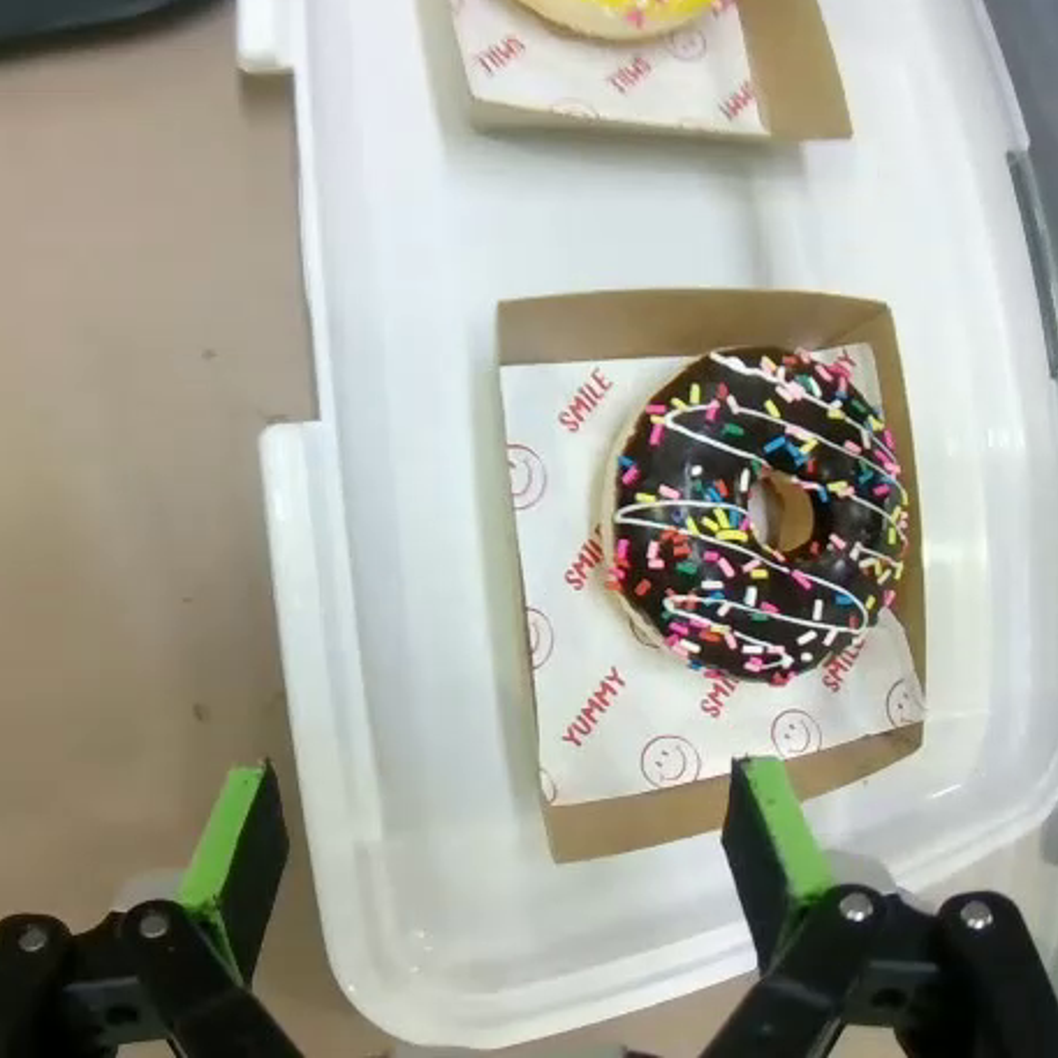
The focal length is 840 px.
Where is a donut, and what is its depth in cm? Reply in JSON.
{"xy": [751, 420], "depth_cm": 20.0}
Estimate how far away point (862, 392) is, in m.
0.21
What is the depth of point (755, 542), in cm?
20.2
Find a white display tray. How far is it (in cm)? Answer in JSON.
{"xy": [466, 941], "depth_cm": 20.4}
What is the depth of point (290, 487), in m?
0.20
